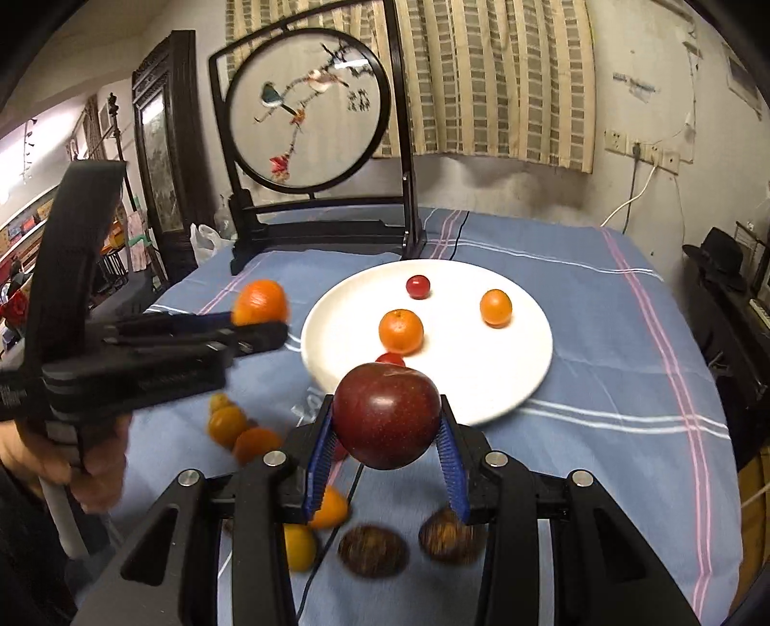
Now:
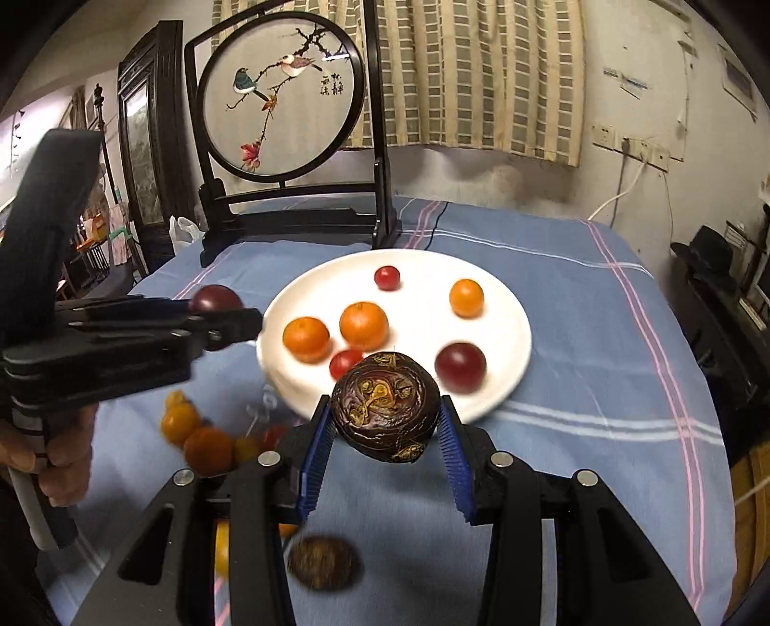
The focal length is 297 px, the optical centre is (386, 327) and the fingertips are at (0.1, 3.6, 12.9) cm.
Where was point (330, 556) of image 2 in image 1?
[382, 545]
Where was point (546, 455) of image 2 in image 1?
[567, 446]
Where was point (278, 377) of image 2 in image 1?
[324, 379]
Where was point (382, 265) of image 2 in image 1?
[413, 275]
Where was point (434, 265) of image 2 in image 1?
[462, 274]
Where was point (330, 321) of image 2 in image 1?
[369, 328]
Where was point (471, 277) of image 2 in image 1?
[499, 287]
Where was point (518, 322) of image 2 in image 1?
[542, 328]
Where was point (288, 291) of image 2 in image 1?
[325, 299]
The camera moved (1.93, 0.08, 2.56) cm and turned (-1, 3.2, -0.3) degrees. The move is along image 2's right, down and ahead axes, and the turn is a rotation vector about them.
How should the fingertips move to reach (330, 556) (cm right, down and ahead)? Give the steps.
In image 1: (382, 545)
Lens distortion: too large to triangulate
Depth: about 13.1 cm
Right of the camera: about -3.2 cm
Down from the camera: about 13.2 cm
From the fingertips = (right, down, depth) - fingertips = (-3.2, 13.2, 13.1) - (0.1, 3.6, 12.9) = (-3.3, 9.6, 0.2) cm
Is that point where the fingertips would close? no
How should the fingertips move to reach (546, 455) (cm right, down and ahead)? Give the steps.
In image 1: (567, 446)
Lens distortion: too large to triangulate
Depth: about 18.6 cm
Right of the camera: about 12.1 cm
Down from the camera: about 9.7 cm
From the fingertips = (right, down, depth) - fingertips = (12.1, 9.7, 18.6) - (0.1, 3.6, 12.9) = (12.0, 6.1, 5.7) cm
Is that point where the fingertips would close? no
